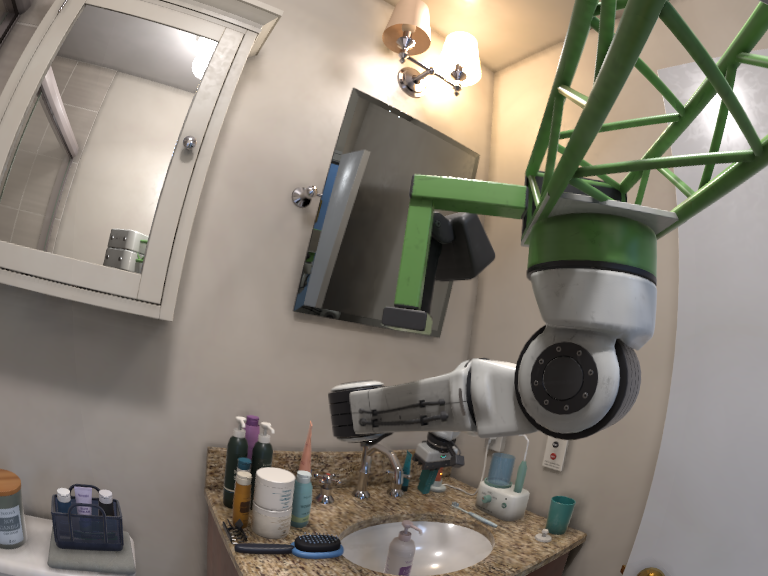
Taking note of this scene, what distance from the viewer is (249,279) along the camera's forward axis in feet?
3.216

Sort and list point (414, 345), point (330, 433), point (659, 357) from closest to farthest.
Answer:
point (659, 357) → point (330, 433) → point (414, 345)

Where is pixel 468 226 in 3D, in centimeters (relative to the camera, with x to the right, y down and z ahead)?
(11.0, -8.0, 50.3)

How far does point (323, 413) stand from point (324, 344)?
0.657 feet

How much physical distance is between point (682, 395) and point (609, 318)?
466 mm

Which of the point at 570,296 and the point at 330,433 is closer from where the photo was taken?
the point at 570,296

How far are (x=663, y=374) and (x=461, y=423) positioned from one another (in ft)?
2.455

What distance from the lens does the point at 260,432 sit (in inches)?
38.57

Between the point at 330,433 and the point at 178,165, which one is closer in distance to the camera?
the point at 178,165

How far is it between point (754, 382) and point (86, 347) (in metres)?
1.358

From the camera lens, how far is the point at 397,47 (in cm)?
122.5

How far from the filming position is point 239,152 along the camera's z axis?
964 millimetres

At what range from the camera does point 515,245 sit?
52.17 inches

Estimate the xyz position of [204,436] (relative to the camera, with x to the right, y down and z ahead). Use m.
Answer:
(-0.458, 0.379, 0.894)

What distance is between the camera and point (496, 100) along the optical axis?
153.1cm

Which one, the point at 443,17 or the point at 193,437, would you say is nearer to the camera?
the point at 193,437

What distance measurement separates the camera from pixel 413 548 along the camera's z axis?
767 millimetres

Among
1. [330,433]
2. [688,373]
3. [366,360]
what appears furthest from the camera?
[366,360]

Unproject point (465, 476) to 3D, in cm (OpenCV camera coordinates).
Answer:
(28.8, 66.7, 127.7)

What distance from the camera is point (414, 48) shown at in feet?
4.018

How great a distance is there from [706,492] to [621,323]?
1.710 ft

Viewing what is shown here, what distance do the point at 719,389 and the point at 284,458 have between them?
102.8cm

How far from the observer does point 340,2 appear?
1134 mm
